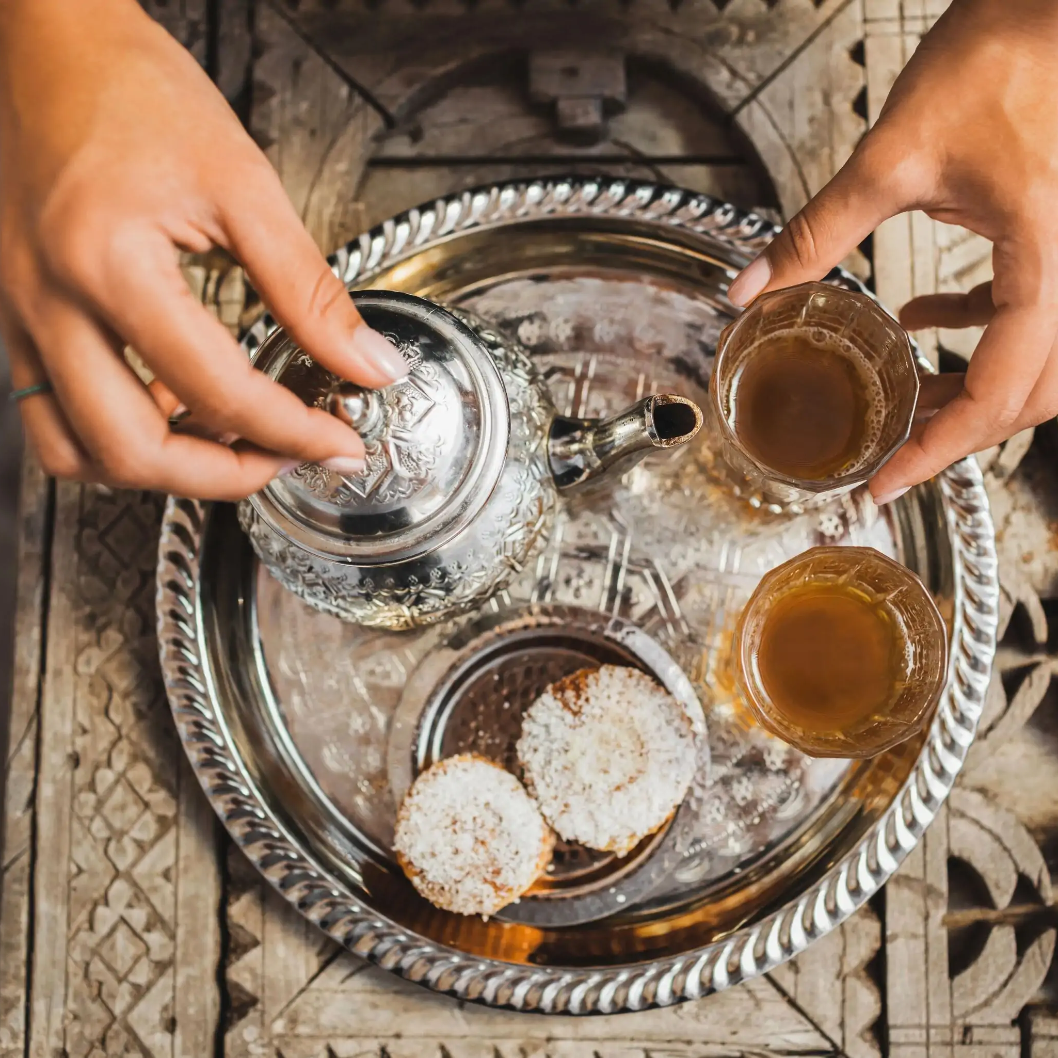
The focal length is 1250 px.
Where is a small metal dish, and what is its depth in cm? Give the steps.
Pixel: (490, 727)
Endpoints: (468, 625), (642, 894)
Size in the image = √((642 - 468)² + (894 - 625)²) = 320 px
Physical size ≈ 11.0 cm
Depth = focal length × physical size / size in the image = 1250 × 11.0 / 320 = 43.0 cm
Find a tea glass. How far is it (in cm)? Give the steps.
Pixel: (831, 330)
Endpoints: (752, 503), (862, 294)
Size in the image = √((862 - 752)² + (503 - 294)²) = 236 px
Physical size ≈ 7.6 cm
Depth = focal length × physical size / size in the image = 1250 × 7.6 / 236 = 40.3 cm
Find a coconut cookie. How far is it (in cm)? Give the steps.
Pixel: (608, 756)
Endpoints: (602, 667), (615, 854)
Size in the image = √((615 - 602)² + (854 - 667)²) = 187 px
Physical size ≈ 6.1 cm
Depth = focal length × physical size / size in the image = 1250 × 6.1 / 187 = 40.8 cm
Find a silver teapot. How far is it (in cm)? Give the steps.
Pixel: (433, 468)
Endpoints: (256, 547), (684, 398)
Size in the image = √((684 - 256)² + (547 - 398)²) = 453 px
Physical size ≈ 12.5 cm
Depth = focal length × physical size / size in the image = 1250 × 12.5 / 453 = 34.5 cm
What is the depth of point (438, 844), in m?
0.404
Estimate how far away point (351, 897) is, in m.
0.419
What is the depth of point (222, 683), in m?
0.435
